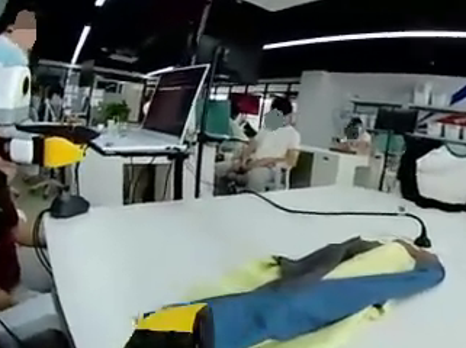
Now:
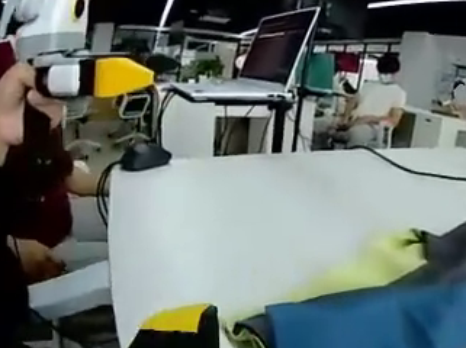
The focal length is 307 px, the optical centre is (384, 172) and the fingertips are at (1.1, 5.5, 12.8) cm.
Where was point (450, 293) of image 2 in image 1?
[287, 296]
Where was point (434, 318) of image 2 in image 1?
[271, 313]
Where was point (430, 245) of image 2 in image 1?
[284, 266]
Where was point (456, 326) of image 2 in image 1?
[287, 318]
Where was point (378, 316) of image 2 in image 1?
[232, 311]
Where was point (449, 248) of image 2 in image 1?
[300, 267]
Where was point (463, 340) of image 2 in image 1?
[293, 327]
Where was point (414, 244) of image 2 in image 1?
[275, 266]
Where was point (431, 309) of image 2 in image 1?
[270, 307]
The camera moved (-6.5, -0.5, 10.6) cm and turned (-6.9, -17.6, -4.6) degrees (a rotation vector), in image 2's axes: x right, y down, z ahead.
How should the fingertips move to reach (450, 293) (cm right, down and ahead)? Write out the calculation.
Match in image 1: (287, 296)
Lens distortion: too large to triangulate
Estimated depth ≈ 22.1 cm
Right of the camera ≈ 5.1 cm
Down from the camera ≈ 9.4 cm
Offset = (right, down, depth) − fingertips = (5.1, 9.4, 22.1) − (1.1, 5.5, 12.8) = (4.0, 3.9, 9.3) cm
Between the fingers? no
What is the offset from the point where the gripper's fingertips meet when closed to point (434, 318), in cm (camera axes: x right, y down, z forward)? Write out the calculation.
Match in image 1: (271, 313)
Lens distortion: too large to triangulate
Estimated depth ≈ 19.1 cm
Right of the camera ≈ 3.4 cm
Down from the camera ≈ 9.9 cm
Offset = (right, down, depth) − fingertips = (3.4, 9.9, 19.1) − (1.1, 5.5, 12.8) = (2.3, 4.4, 6.3) cm
Between the fingers? no
